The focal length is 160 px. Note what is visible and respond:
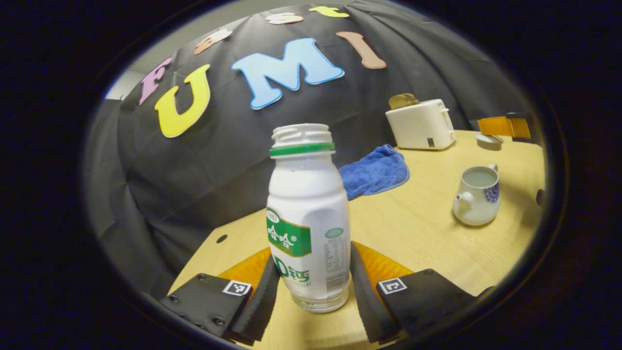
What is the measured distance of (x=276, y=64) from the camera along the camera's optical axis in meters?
0.426

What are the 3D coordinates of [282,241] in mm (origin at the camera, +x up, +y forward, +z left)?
(-43, 85, 18)

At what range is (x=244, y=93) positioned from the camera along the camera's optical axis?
0.447 metres

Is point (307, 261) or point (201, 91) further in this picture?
point (201, 91)

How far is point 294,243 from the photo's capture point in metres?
0.080

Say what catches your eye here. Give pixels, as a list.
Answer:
- white water bottle (308,218)
- lid (488,140)
- white teapot (477,195)

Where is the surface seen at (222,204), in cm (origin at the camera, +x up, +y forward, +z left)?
(-12.7, 55.9, 37.0)

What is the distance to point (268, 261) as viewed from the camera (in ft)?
0.333

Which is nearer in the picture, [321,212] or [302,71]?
[321,212]

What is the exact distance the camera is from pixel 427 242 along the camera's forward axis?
0.514 ft

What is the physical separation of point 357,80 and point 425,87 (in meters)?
0.389

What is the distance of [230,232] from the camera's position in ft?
1.702

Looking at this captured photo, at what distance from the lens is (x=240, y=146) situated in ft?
1.642

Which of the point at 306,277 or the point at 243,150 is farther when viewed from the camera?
the point at 243,150

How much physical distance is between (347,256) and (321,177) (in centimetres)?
6.7

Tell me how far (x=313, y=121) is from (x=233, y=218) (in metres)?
0.546

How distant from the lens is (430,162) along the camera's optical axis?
0.345 metres

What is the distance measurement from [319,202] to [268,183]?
492 millimetres
